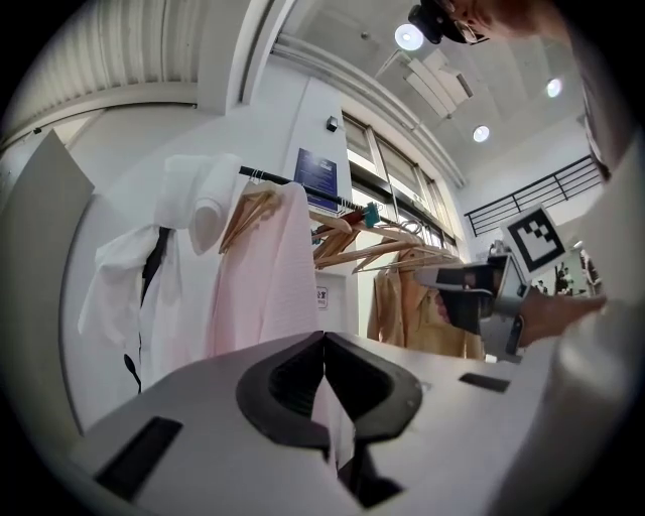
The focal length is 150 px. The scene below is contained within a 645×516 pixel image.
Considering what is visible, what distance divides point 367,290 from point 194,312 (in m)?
0.88

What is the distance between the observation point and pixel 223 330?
31.8 cm

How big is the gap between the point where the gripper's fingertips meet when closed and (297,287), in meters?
0.06

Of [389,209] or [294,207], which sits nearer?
[294,207]

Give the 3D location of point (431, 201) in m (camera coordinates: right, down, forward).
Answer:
(2.549, -1.328, 2.997)

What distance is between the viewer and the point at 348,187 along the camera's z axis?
1058 millimetres

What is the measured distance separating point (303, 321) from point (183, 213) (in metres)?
0.36

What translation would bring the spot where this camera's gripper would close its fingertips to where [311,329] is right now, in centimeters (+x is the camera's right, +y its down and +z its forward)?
(-1.9, 1.9, 3.5)

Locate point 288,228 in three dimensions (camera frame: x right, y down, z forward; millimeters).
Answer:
(-41, -36, 179)

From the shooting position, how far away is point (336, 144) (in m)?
1.19

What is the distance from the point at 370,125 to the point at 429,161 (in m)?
1.86

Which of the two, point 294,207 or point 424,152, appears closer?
point 294,207

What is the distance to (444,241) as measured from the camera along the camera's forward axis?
2.56 meters

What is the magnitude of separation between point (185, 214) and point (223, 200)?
0.367 feet

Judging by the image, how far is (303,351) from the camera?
0.260 feet

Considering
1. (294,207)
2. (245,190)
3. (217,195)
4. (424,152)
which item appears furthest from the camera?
(424,152)

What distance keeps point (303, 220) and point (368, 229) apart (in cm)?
30.3

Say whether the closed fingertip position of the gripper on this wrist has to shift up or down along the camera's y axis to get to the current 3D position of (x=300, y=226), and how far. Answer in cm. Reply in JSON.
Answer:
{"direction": "up", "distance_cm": 9.2}

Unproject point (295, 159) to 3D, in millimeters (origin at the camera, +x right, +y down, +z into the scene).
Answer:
(-180, -657, 909)

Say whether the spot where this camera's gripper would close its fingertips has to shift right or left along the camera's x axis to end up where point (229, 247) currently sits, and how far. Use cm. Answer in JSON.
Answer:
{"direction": "left", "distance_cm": 30.0}

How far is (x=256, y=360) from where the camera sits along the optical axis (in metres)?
0.07

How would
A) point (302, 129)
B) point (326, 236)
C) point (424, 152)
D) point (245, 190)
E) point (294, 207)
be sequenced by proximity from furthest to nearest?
point (424, 152) > point (302, 129) > point (326, 236) > point (245, 190) > point (294, 207)

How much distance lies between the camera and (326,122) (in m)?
1.27

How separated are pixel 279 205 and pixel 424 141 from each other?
15.294 ft

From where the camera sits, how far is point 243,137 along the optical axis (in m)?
0.79

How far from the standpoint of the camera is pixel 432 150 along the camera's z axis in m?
2.95
